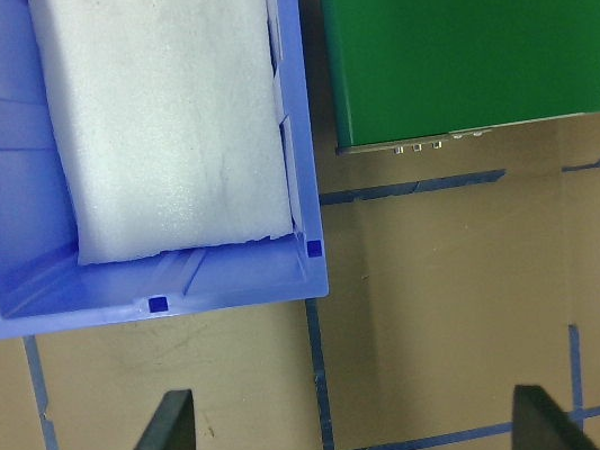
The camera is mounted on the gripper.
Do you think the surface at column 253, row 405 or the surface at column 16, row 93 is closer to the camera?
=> the surface at column 16, row 93
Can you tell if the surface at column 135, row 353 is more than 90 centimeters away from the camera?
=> nope
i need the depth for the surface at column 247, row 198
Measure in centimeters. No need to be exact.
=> 41 centimeters
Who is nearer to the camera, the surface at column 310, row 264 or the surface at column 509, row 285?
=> the surface at column 310, row 264
